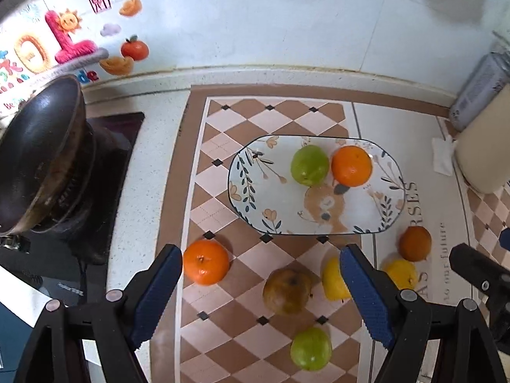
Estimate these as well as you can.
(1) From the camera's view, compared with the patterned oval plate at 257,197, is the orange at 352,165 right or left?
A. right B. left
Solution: A
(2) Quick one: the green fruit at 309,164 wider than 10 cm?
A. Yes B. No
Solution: B
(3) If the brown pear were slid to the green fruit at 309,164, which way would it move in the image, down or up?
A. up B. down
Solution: A
